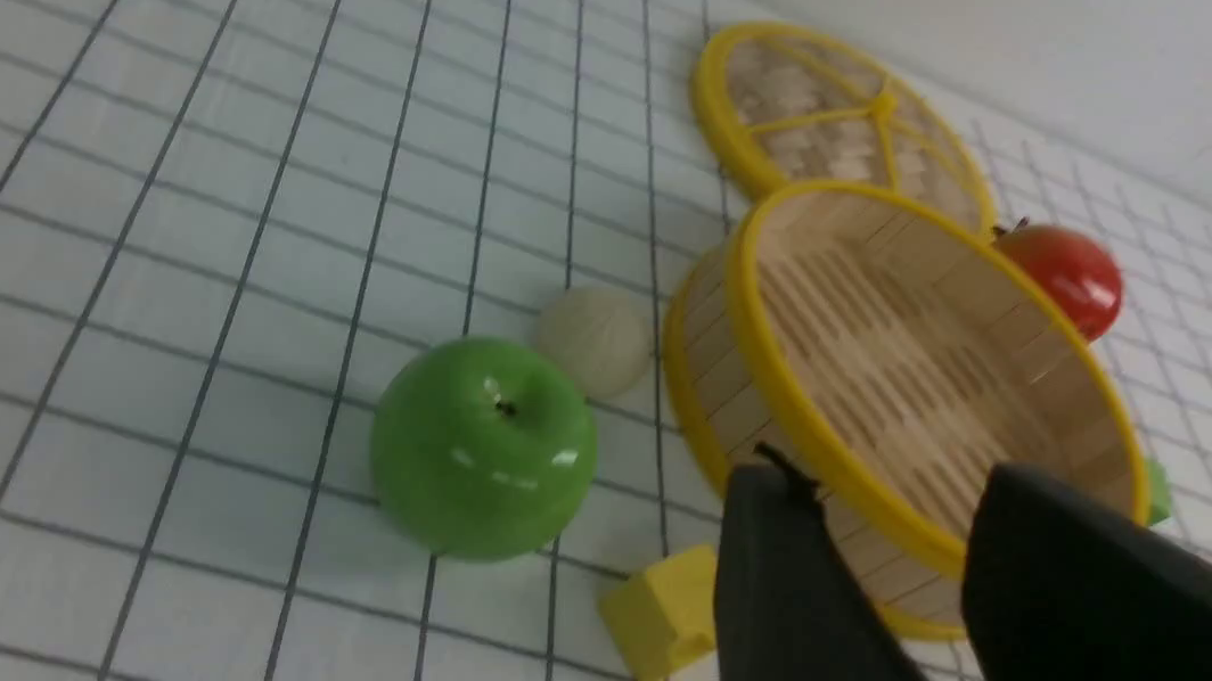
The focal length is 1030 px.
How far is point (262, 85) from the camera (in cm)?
49.5
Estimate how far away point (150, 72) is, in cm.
47.0
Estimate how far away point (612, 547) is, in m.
0.407
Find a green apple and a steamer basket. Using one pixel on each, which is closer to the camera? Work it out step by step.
Green apple: pixel (485, 454), depth ≈ 33.2 cm
Steamer basket: pixel (875, 352), depth ≈ 50.8 cm
Comparison: 33.2 < 50.8
Answer: green apple
